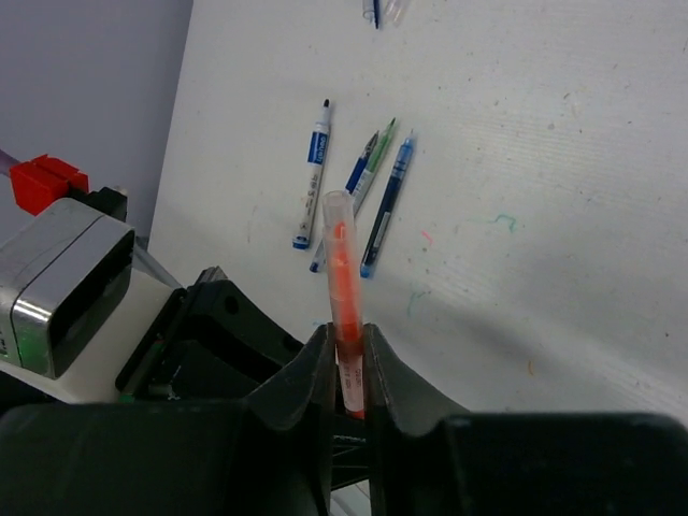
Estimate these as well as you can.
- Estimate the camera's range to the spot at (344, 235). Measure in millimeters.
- 131 millimeters
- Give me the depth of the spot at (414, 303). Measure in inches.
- 12.7 inches
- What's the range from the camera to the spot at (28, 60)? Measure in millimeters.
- 518 millimeters
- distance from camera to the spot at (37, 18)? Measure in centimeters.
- 50.8 centimeters
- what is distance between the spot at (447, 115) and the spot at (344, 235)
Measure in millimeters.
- 213 millimeters
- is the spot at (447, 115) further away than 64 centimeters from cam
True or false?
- false
